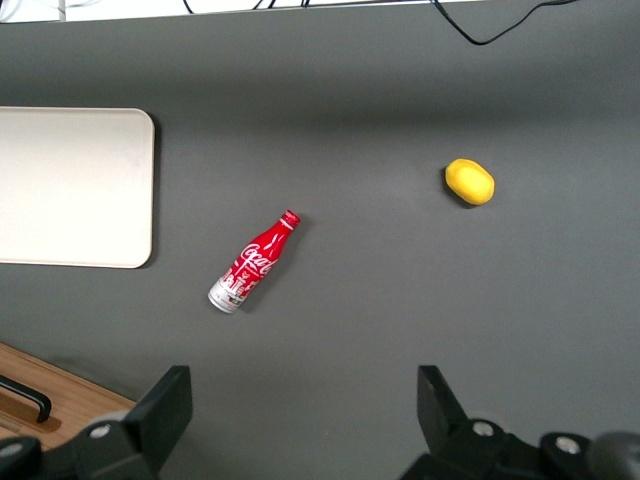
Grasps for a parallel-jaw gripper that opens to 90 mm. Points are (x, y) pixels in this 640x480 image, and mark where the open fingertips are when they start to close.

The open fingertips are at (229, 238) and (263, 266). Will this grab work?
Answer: No

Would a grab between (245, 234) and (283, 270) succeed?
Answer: Yes

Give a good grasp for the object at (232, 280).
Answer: [[241, 245], [275, 274]]

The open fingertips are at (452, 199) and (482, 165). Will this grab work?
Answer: Yes

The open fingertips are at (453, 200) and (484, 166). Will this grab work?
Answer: Yes

